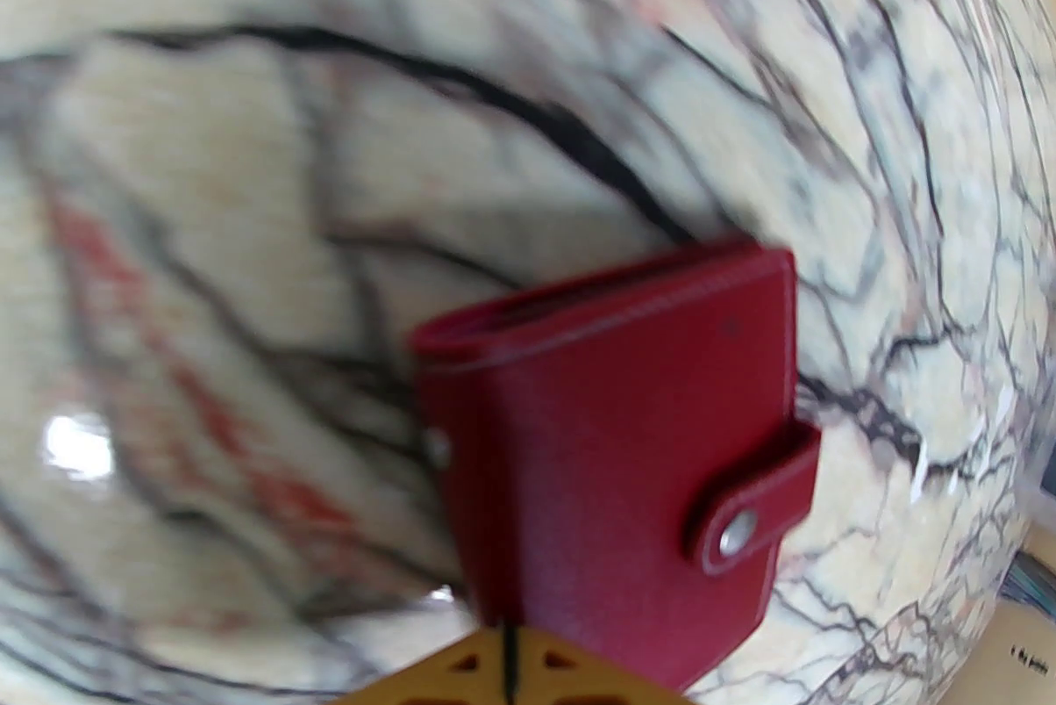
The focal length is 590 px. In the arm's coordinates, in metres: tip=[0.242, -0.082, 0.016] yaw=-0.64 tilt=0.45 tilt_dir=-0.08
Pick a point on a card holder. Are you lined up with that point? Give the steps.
Card holder: at (615, 441)
Where the gripper would land: (454, 596)
Gap right in the picture ≈ 0.021 m
Gap up in the picture ≈ 0.034 m
Picture right, in the arm's axes = (cos(yaw), sin(yaw)) = (cos(-0.64), sin(-0.64)) = (0.802, -0.597)
Picture up, in the arm's axes = (-sin(yaw), cos(yaw)) = (0.597, 0.802)
Move = gap right × picture right + gap up × picture up = 0.021 × (0.802, -0.597) + 0.034 × (0.597, 0.802) = (0.037, 0.015) m
Goal = tip + move = (0.242, -0.082) + (0.037, 0.015) = (0.279, -0.067) m
Distance to move = √(0.037² + 0.015²) = 0.040 m
Lined up (within 0.02 m)? 0.040 ≥ 0.02, so no
